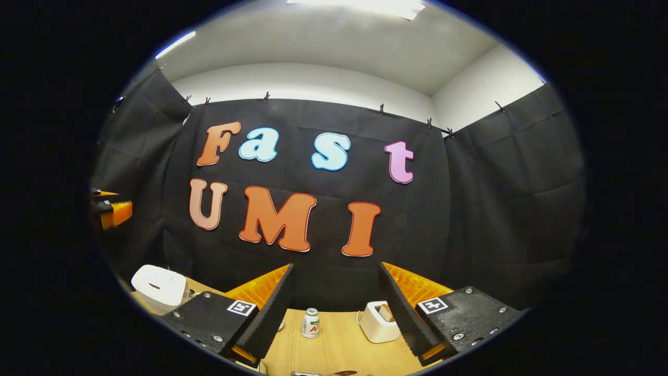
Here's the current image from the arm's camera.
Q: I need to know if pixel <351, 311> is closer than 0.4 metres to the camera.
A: No.
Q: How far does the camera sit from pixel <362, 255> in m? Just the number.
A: 0.757
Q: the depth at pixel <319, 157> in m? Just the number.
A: 0.845
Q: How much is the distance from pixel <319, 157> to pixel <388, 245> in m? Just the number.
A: 0.621
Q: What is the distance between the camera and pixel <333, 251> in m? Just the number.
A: 0.748
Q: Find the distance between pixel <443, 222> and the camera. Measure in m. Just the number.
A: 0.849
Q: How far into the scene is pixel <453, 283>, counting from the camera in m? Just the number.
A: 0.602
